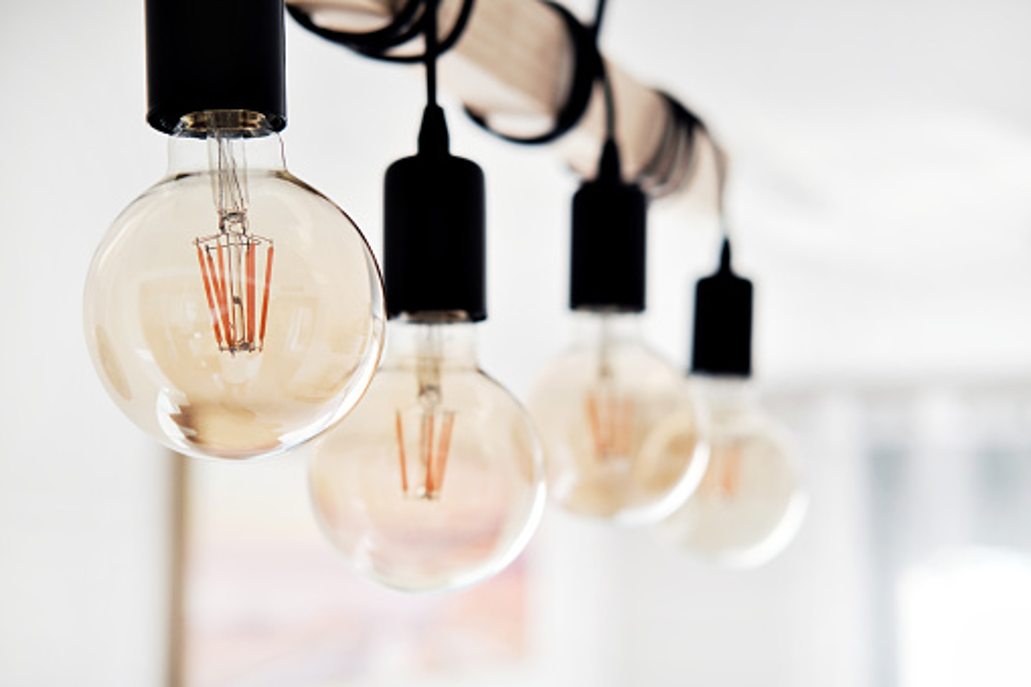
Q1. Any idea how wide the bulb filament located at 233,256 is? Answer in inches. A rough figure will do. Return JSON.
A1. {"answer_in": 1}

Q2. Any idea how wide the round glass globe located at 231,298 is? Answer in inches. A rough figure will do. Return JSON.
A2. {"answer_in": 4}

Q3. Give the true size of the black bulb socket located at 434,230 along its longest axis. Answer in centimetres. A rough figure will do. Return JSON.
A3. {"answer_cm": 8}

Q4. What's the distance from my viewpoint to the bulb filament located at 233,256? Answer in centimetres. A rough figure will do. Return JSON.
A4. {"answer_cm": 54}

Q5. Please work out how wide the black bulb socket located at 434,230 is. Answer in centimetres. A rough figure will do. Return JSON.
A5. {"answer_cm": 4}

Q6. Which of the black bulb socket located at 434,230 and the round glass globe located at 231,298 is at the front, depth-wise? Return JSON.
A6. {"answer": "round glass globe"}

